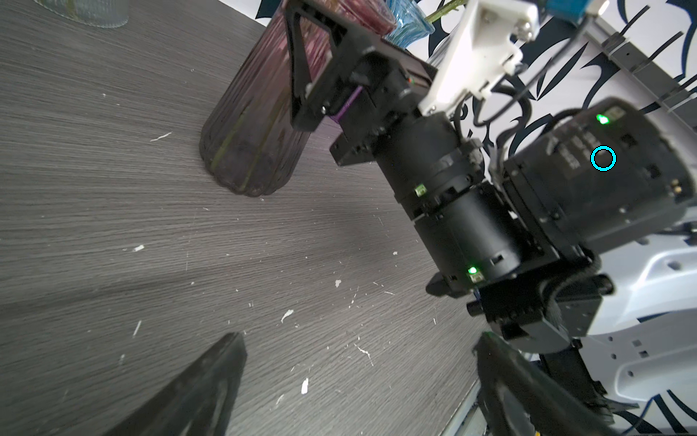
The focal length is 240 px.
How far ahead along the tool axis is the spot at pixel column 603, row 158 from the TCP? 1.8 inches ahead.
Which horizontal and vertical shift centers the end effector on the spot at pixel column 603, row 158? Shift 4.4 inches right and 2.2 inches up.
